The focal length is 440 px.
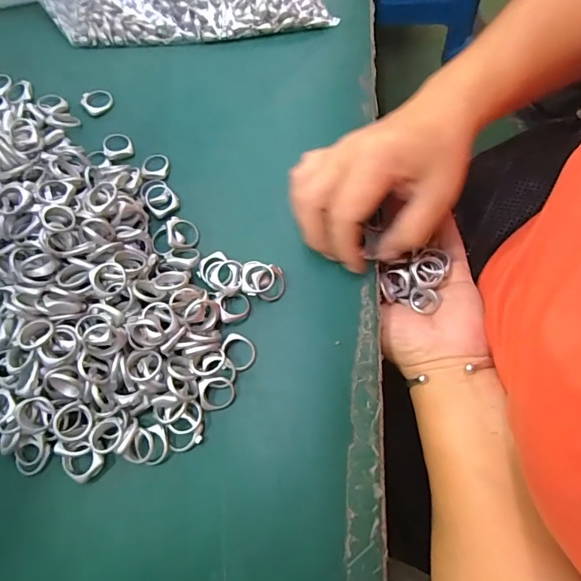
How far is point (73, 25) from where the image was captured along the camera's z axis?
1.220 ft

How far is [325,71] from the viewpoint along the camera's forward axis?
0.35 metres

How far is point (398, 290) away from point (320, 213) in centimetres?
9.3

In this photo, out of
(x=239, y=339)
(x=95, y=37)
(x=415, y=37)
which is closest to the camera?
(x=239, y=339)

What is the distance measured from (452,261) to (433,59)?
3.586ft

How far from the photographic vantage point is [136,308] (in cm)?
27.8

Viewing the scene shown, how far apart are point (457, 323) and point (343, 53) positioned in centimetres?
23.2

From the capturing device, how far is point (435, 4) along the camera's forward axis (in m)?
1.07

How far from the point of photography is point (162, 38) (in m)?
0.37

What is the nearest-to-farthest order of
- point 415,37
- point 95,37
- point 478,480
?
point 478,480
point 95,37
point 415,37

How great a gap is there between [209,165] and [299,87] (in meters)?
0.10

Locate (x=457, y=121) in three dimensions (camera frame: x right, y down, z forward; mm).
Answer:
(99, -100, 261)

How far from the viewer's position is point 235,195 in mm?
329

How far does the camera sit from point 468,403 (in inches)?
10.64

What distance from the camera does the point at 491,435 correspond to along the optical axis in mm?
256

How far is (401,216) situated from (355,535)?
18.9cm

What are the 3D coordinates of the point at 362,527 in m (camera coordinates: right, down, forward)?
(0.041, 0.134, 0.251)

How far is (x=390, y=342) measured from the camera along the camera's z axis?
298mm

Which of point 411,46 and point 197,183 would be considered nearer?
point 197,183

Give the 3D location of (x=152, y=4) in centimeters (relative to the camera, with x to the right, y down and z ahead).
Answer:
(-11.2, -23.2, 35.8)

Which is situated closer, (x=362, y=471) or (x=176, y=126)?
(x=362, y=471)

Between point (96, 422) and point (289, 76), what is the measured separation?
29.1 cm

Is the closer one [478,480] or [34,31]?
[478,480]
